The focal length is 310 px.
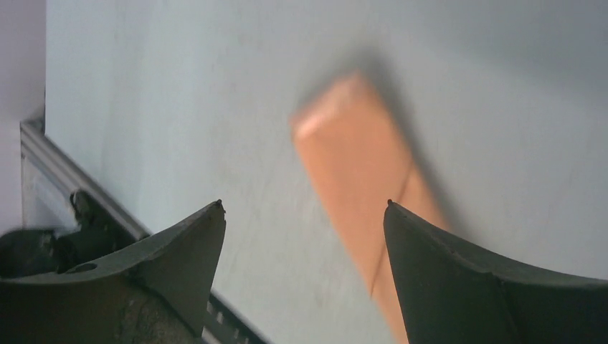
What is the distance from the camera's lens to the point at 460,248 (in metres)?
0.09

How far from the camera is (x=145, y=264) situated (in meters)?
0.08

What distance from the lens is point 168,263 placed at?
87 millimetres

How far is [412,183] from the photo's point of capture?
0.23m

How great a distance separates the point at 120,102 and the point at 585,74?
484 mm

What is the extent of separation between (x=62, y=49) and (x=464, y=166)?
563 millimetres

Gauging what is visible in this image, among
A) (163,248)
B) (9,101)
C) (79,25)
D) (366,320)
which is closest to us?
(163,248)

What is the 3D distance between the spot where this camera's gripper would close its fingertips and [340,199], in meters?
0.12

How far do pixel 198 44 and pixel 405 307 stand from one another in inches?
12.58

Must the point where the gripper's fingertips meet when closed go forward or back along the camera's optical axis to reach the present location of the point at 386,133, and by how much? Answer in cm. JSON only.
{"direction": "forward", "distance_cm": 8.0}

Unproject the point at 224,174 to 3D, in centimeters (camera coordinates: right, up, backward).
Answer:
(-9.4, -0.3, -35.1)

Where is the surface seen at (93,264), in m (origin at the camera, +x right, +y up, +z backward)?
(-0.053, -0.023, -0.076)

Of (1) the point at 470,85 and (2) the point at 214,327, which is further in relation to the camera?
(2) the point at 214,327

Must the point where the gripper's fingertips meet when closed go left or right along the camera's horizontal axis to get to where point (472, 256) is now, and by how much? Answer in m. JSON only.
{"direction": "right", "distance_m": 0.046}

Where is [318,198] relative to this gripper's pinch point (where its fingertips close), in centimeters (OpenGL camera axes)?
(1.3, -0.8, -14.7)

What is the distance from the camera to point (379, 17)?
23.5cm

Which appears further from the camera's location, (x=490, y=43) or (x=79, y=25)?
(x=79, y=25)

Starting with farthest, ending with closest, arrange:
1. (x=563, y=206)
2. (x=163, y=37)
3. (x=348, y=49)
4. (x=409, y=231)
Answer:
(x=163, y=37)
(x=348, y=49)
(x=563, y=206)
(x=409, y=231)

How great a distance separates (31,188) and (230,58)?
0.59m

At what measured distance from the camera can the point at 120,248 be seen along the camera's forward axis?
1.554 ft

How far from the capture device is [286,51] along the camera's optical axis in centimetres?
27.9

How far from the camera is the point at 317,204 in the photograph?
0.982 feet

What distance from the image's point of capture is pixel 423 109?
0.768ft

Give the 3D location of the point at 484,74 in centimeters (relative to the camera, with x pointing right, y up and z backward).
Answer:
(12.2, 6.7, -21.0)

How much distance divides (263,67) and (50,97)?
44.0 centimetres

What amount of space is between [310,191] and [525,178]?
0.564ft

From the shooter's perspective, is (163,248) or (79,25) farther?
(79,25)
